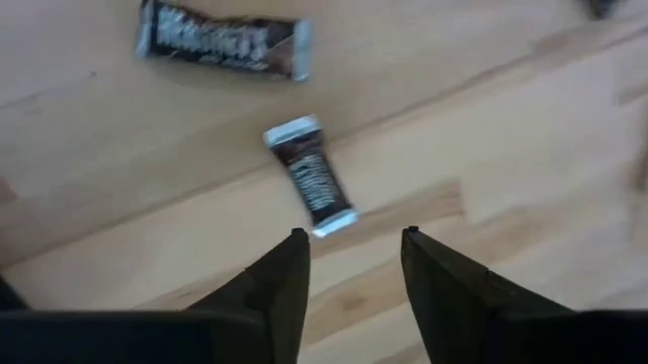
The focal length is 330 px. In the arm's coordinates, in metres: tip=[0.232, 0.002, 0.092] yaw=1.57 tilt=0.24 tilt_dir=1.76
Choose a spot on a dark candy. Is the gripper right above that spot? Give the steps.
Dark candy: pixel (308, 177)
Where the gripper would land: (308, 172)
Error right in the picture ≈ 0.000 m
Error up in the picture ≈ -0.003 m
Picture right, in the arm's axes = (cos(yaw), sin(yaw)) = (cos(1.57), sin(1.57)) = (0.001, 1.000)
Picture up, in the arm's axes = (-sin(yaw), cos(yaw)) = (-1.000, 0.001)
Move = error right × picture right + error up × picture up = 0.000 × (0.001, 1.000) + (-0.003) × (-1.000, 0.001) = (0.003, 0.000) m
New position = tip + move = (0.232, 0.002) + (0.003, 0.000) = (0.235, 0.002) m
Length of the move = √(0.003² + 0.000²) = 0.003 m
Lined up (within 0.02 m)? 0.003 < 0.02, so yes
